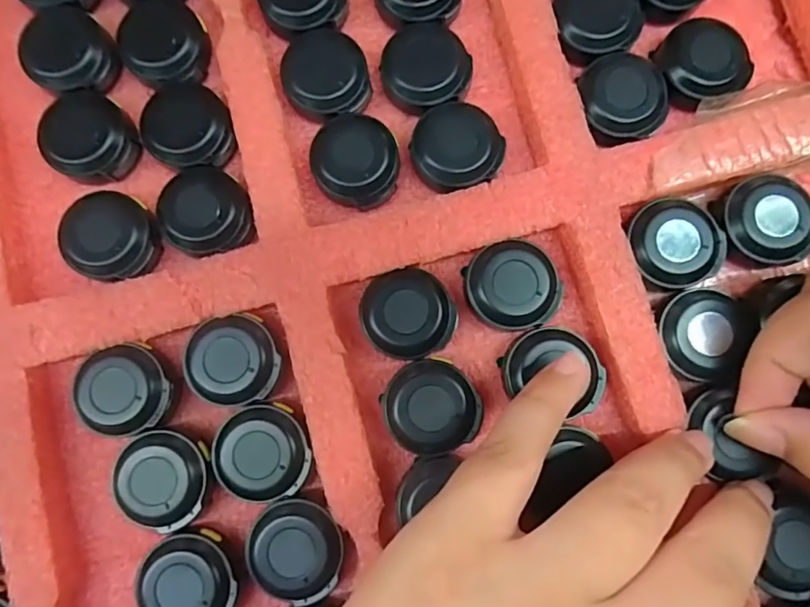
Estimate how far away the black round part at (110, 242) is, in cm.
17.8
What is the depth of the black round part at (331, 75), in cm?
18.4
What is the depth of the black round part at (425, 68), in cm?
18.4
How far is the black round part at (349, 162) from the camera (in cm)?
18.0
